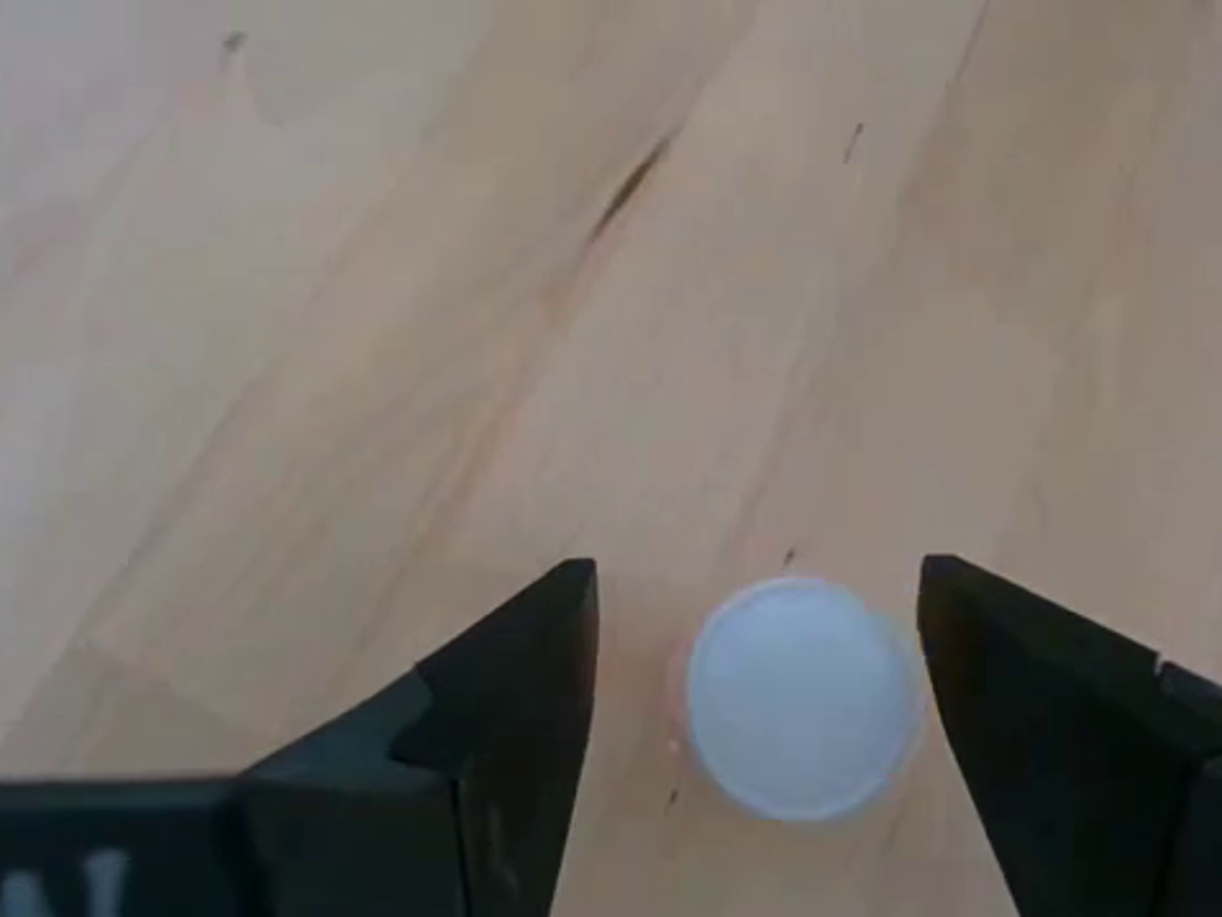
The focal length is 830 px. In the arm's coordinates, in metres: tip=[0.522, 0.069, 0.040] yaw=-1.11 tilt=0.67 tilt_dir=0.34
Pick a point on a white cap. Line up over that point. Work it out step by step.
White cap: at (805, 680)
Where the gripper would land: (782, 599)
Error right in the image ~ -0.001 m
Error up in the image ~ -0.011 m
Image right, in the arm's axes = (cos(yaw), sin(yaw)) = (cos(-1.11), sin(-1.11)) = (0.445, -0.896)
Image up, in the arm's axes = (-sin(yaw), cos(yaw)) = (0.896, 0.445)
Move = error right * image right + error up * image up = -0.001 * (0.445, -0.896) + (-0.011) * (0.896, 0.445) = (-0.010, -0.004) m
Goal = tip + move = (0.522, 0.069) + (-0.010, -0.004) = (0.512, 0.065) m
Length of the move = sqrt((-0.010)**2 + (-0.004)**2) = 0.011 m
Already lined up (within 0.02 m)? 0.011 < 0.02, so yes
